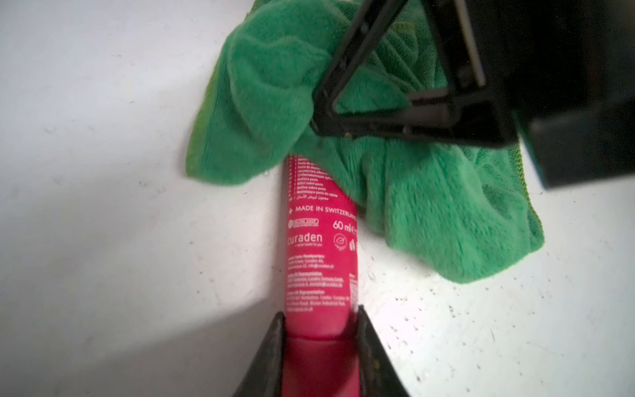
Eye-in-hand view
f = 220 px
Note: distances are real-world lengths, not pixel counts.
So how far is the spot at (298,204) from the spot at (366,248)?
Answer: 4.7 cm
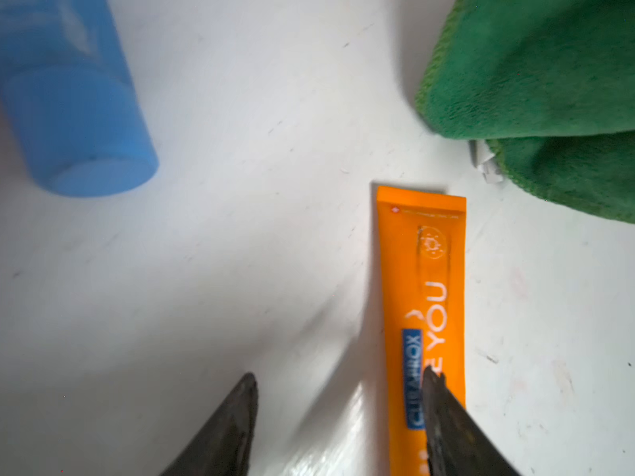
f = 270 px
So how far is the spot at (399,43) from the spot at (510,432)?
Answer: 19.6 cm
